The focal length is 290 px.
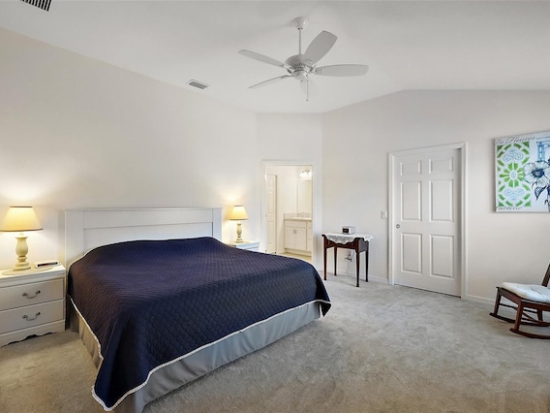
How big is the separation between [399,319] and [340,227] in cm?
215

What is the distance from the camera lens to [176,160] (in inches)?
163

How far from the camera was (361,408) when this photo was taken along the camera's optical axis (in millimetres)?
1721

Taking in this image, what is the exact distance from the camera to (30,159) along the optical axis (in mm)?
2955

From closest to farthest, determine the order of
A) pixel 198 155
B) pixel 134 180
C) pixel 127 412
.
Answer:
pixel 127 412 < pixel 134 180 < pixel 198 155

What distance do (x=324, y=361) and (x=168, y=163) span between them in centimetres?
313

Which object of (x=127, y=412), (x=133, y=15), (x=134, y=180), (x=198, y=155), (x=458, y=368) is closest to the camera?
(x=127, y=412)

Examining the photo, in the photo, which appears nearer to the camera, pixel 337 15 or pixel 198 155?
pixel 337 15

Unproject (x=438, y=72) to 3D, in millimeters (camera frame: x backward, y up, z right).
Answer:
(-3301, 1507, 1835)

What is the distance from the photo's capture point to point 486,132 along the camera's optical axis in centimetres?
354

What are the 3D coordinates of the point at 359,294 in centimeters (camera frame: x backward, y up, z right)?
(-394, -118, 114)

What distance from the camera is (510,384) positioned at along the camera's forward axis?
1940 mm

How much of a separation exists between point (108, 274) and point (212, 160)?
2520 mm

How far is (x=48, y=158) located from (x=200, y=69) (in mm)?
1926

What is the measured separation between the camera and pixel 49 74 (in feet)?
10.0

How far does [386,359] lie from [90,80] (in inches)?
160

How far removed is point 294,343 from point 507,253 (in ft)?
9.01

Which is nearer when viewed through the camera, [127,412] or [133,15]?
[127,412]

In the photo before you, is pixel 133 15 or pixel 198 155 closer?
pixel 133 15

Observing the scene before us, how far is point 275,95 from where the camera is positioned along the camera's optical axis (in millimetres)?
4391

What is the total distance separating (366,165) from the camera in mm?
4718

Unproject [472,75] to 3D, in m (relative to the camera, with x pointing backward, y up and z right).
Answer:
(-3.17, 1.42, 2.13)

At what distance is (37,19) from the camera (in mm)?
2638
